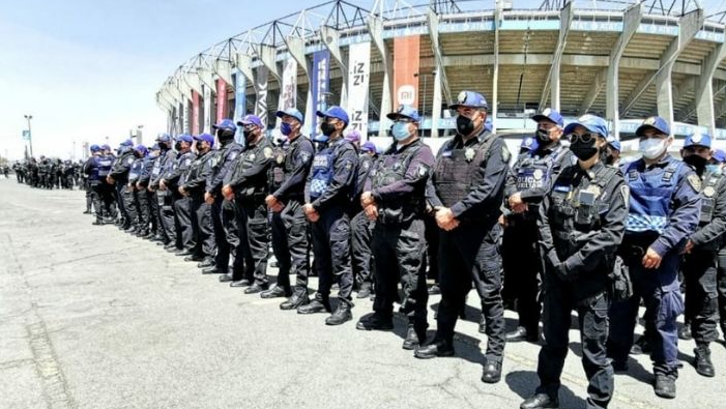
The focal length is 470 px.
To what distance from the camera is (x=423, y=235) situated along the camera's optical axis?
14.2 ft

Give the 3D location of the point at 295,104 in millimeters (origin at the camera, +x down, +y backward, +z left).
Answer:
(-9019, -43104, 5925)

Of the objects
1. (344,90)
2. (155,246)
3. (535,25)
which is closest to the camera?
(155,246)

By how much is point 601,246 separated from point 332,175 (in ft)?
9.77

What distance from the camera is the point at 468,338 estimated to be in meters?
4.46

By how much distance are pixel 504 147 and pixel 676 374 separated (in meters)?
2.17

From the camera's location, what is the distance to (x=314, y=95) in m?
39.2

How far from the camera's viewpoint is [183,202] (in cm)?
857

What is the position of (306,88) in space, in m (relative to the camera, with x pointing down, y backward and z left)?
(-11.49, -47.50, 5.50)

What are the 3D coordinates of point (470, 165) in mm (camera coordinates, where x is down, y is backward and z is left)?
(-307, -3618, -851)

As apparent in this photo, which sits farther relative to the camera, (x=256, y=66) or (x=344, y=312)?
(x=256, y=66)

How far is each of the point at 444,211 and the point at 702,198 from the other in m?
2.34

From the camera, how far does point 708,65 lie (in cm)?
3288

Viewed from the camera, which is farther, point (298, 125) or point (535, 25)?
point (535, 25)

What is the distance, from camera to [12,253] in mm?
8308

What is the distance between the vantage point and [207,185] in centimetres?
718

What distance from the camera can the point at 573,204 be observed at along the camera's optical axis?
2798mm

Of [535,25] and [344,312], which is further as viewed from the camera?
[535,25]

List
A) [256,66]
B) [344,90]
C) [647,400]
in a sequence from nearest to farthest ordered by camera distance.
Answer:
[647,400]
[344,90]
[256,66]

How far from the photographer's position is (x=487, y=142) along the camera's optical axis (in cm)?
363

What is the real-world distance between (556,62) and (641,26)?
5778 millimetres

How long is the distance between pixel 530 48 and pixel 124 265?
32.8m

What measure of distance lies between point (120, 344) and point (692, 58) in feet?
137
